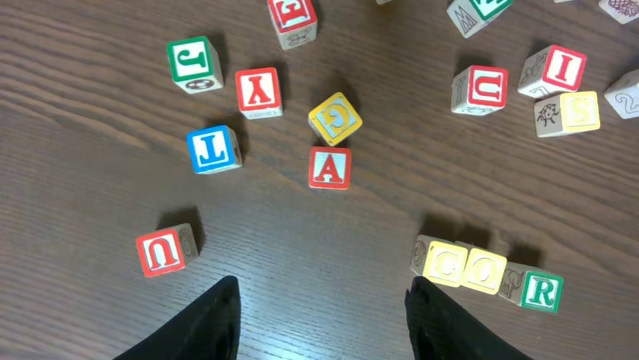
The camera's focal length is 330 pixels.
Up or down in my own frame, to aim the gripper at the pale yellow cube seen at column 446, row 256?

down

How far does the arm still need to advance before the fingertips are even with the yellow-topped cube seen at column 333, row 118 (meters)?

0.164

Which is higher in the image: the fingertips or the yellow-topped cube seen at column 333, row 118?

The yellow-topped cube seen at column 333, row 118

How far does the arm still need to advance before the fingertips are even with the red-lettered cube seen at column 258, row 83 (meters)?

0.173

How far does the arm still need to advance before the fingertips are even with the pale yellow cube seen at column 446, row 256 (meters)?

0.122

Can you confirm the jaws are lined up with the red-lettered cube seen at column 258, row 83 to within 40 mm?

No

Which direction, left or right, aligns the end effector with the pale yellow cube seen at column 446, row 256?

right

